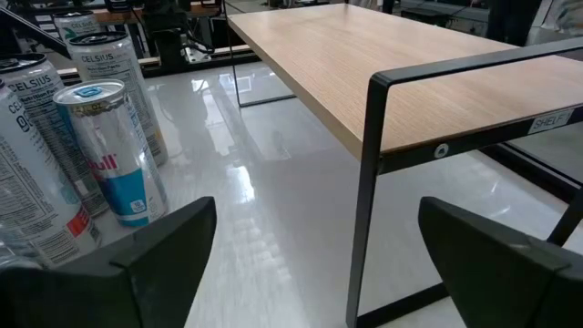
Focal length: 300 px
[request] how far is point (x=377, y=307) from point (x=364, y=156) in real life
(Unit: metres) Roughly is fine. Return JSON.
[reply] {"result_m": 0.15}
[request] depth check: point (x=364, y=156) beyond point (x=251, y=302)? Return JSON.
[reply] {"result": false}
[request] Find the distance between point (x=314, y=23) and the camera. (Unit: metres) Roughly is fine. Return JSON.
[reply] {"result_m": 0.34}
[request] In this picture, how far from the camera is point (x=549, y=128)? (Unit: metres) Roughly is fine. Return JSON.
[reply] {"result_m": 0.15}
